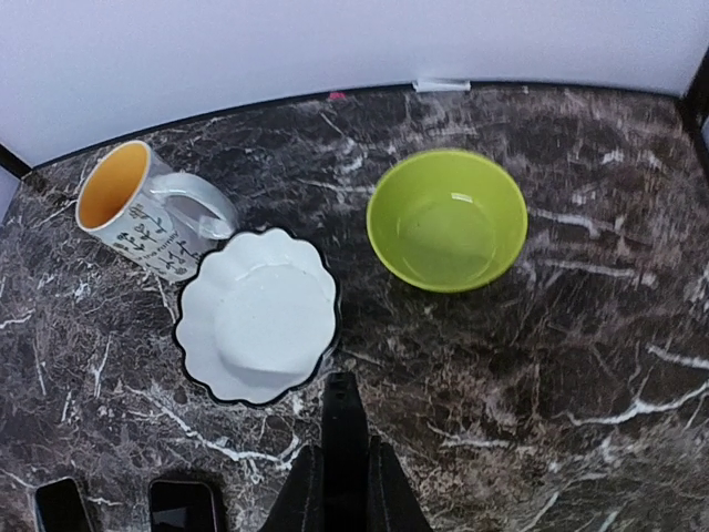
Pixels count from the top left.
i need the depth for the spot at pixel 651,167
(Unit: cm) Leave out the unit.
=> 27.4
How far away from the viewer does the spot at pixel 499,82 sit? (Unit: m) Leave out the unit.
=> 0.366
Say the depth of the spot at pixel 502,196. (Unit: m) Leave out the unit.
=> 0.261
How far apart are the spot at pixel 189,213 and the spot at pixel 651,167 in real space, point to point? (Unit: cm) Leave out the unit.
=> 43.0
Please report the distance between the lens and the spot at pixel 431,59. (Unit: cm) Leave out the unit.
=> 37.6
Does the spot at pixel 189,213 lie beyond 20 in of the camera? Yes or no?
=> No
